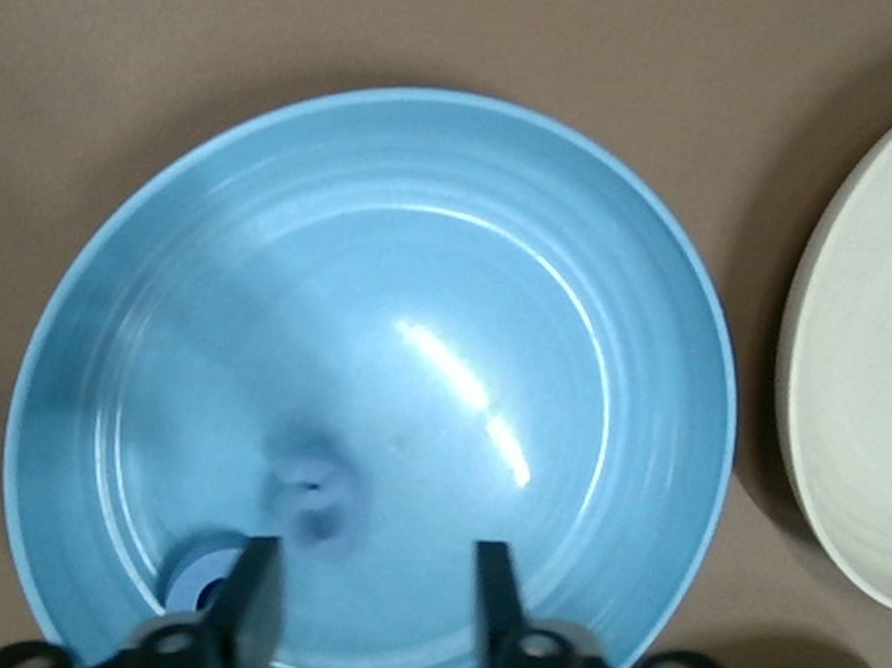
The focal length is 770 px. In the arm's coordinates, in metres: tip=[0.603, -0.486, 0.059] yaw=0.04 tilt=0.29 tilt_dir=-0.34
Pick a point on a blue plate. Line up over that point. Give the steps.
Blue plate: pixel (394, 328)
Spot straight below the gripper: (333, 490)
Gap right in the image ≈ 0.020 m
Gap up in the image ≈ 0.046 m
Image right, in the arm's axes = (cos(yaw), sin(yaw)) = (cos(0.04), sin(0.04)) = (0.999, 0.040)
Image up, in the arm's axes = (-sin(yaw), cos(yaw)) = (-0.040, 0.999)
Move = gap right · image right + gap up · image up = 0.020 · (0.999, 0.040) + 0.046 · (-0.040, 0.999) = (0.018, 0.047) m
Goal = tip + move = (0.603, -0.486) + (0.018, 0.047) = (0.621, -0.439) m
Distance to move = √(0.018² + 0.047²) = 0.050 m
Lined up before the move (within 0.02 m)? 0.050 ≥ 0.02, so no
